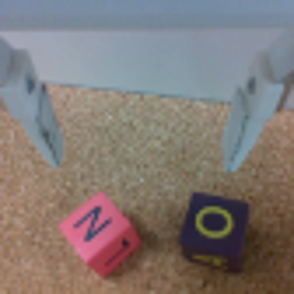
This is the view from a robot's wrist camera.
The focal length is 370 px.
[request] If someone pokes the left side of the red cube at (x=103, y=236) from the camera's perspective, does it slide farther or closer with respect to the purple block at (x=215, y=232)?
A. closer B. farther
[reply] A.
[request] After mirroring the image horizontally, which of the two has the larger x coordinate, the red cube at (x=103, y=236) or the purple block at (x=215, y=232)?
A. the purple block B. the red cube
[reply] B.
